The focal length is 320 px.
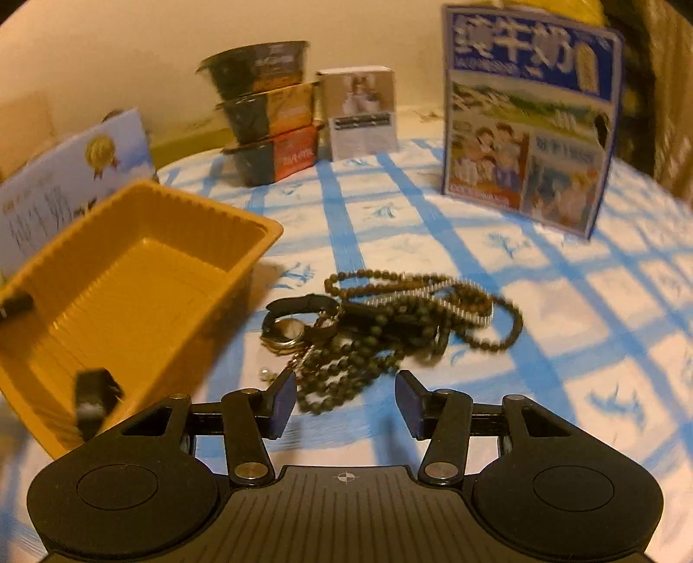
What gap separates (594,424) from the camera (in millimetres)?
161

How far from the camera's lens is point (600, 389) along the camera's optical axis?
180 mm

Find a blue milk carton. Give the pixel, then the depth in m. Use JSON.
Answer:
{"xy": [528, 125], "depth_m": 0.301}

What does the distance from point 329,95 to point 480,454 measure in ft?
1.902

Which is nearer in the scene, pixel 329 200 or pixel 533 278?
pixel 533 278

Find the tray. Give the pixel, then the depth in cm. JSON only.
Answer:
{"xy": [130, 303], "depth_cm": 27.0}

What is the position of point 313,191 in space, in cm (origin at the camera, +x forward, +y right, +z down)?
(47.3, -4.9, -16.5)

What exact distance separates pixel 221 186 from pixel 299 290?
14.99 inches

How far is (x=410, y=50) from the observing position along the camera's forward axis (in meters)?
0.893

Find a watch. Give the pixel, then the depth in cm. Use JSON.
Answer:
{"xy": [288, 327], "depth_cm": 25.5}

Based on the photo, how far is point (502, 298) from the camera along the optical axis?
0.257 metres

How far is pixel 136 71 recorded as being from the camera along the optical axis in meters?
0.766

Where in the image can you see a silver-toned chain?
(458, 299)

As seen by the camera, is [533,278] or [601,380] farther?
[533,278]

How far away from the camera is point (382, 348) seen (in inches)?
8.94

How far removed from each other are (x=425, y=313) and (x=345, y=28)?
3.661 ft

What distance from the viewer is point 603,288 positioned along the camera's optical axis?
261 millimetres

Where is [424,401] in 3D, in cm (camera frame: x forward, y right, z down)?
(9.2, 2.4, 3.1)

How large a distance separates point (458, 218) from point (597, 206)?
18.8 centimetres

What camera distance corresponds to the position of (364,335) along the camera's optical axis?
0.220m

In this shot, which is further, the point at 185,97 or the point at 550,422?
the point at 185,97

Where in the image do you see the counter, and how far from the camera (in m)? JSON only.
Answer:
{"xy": [562, 303], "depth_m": 0.252}
